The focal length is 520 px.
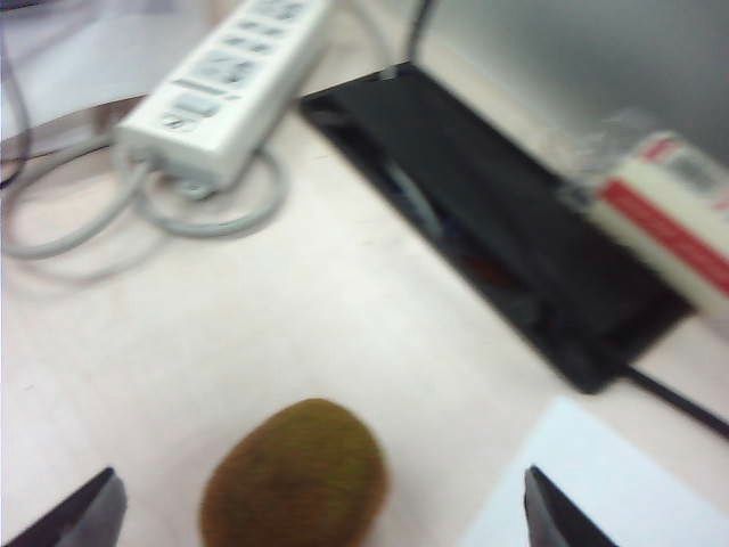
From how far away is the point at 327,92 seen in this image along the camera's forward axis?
0.37 m

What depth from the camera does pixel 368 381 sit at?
0.814ft

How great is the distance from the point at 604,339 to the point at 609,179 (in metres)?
0.09

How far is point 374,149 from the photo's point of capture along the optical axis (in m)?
0.34

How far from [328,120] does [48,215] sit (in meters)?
0.18

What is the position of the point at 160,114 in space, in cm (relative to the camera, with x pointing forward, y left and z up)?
(28.2, 11.4, 8.5)

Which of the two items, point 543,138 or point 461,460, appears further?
point 543,138

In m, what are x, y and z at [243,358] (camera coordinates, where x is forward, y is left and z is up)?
(0.249, 0.061, -0.042)

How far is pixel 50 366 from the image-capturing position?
0.780 feet

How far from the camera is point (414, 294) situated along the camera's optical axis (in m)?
0.28

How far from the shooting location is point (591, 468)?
0.23 metres

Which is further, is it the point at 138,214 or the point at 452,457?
the point at 138,214

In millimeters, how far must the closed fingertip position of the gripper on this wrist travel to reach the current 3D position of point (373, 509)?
99

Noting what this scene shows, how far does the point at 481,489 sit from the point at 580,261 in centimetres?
13.6

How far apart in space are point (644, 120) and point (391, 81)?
0.570ft

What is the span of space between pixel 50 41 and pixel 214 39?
3.69 inches

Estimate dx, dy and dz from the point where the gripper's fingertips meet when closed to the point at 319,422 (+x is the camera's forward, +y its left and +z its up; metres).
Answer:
(0.090, 0.010, -0.017)

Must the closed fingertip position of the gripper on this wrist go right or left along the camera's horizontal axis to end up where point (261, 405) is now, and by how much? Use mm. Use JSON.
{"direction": "left", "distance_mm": 41}

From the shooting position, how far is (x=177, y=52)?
0.33 m

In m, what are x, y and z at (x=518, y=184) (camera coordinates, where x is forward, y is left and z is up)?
(0.326, -0.093, 0.055)

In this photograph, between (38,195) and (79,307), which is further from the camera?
(38,195)

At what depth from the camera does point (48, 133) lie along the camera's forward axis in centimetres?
29.4

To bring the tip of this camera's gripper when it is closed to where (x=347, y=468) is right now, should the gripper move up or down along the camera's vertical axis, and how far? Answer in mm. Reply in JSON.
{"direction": "down", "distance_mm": 30}

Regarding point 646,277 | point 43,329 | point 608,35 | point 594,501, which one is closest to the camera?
point 594,501

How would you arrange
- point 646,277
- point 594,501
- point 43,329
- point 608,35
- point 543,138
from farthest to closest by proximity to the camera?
1. point 543,138
2. point 608,35
3. point 646,277
4. point 43,329
5. point 594,501

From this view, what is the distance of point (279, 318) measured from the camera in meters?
0.26

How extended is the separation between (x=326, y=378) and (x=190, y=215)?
12.7 cm
